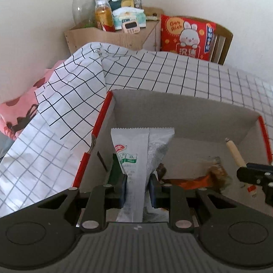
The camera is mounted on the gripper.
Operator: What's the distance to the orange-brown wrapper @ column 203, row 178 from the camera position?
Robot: 8.9in
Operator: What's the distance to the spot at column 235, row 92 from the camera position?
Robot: 15.9in
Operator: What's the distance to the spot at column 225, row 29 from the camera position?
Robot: 28.4in
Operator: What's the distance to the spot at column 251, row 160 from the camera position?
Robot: 9.2in
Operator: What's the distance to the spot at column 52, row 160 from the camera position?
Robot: 12.1in
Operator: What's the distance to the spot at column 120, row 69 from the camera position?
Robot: 18.5in
